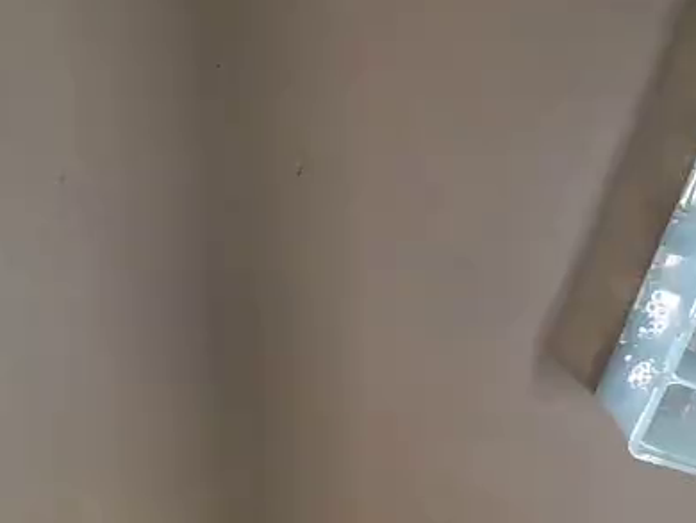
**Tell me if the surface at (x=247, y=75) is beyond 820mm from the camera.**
nope

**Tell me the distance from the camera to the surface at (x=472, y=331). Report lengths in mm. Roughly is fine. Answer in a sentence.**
The surface at (x=472, y=331) sits 591mm from the camera.

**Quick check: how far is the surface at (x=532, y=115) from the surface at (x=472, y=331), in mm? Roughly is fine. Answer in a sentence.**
The vector from the surface at (x=532, y=115) to the surface at (x=472, y=331) has a length of 183mm.

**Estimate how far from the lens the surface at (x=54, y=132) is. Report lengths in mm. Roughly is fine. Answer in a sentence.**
In camera coordinates, the surface at (x=54, y=132) has a depth of 555mm.

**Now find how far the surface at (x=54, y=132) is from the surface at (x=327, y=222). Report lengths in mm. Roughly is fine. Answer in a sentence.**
The direct distance between the surface at (x=327, y=222) and the surface at (x=54, y=132) works out to 230mm.

